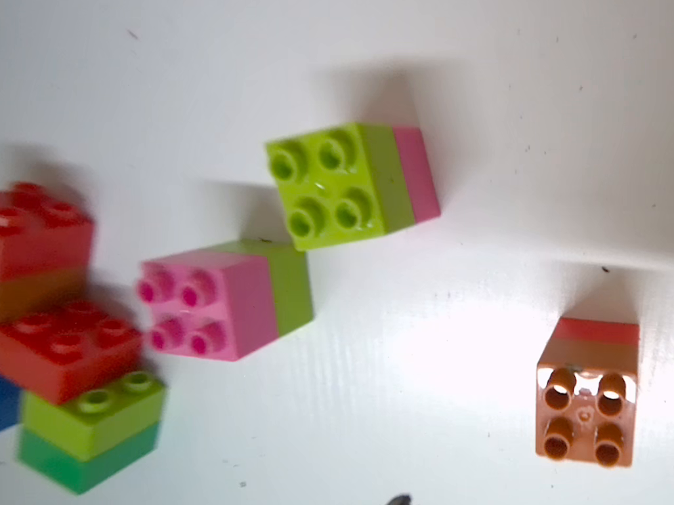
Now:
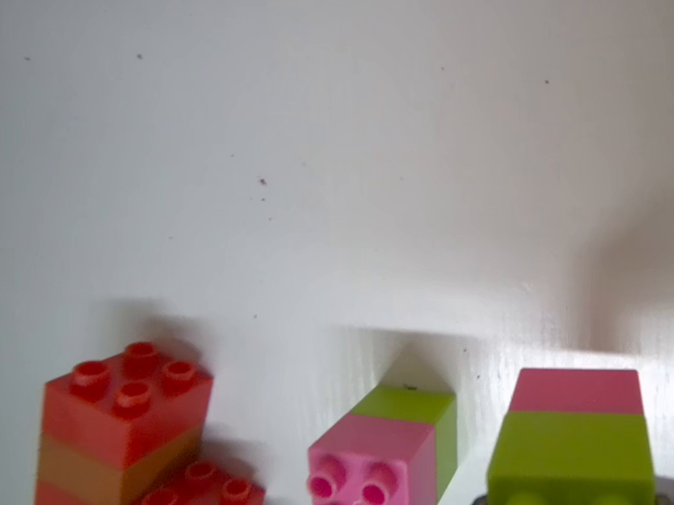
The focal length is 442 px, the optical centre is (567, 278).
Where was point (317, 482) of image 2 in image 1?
[145, 287]
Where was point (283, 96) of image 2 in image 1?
out of view
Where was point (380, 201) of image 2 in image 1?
[235, 60]
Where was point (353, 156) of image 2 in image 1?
[211, 16]
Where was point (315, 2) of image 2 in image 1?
out of view
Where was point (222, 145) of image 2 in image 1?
out of view
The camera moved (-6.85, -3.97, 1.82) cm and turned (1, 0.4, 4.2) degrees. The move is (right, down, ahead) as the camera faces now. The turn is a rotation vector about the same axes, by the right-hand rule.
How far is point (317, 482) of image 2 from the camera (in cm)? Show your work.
In image 1: (145, 287)
Lens distortion: small, but non-square pixels can throw off triangulation
Depth by eye ~ 13.2 cm
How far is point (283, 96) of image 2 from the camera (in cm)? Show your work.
In image 1: out of view, so can't triangulate
Depth by eye ~ 14.1 cm
